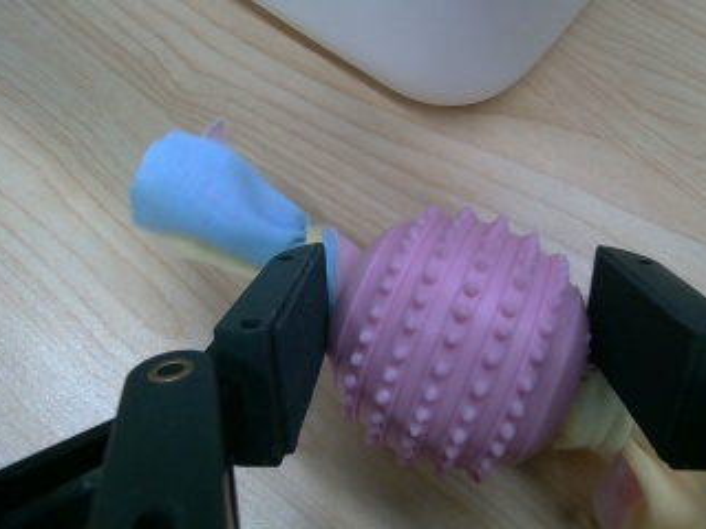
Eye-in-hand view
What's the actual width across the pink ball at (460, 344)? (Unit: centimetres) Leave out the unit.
4.7
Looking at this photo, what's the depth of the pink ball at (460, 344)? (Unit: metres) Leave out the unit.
0.084
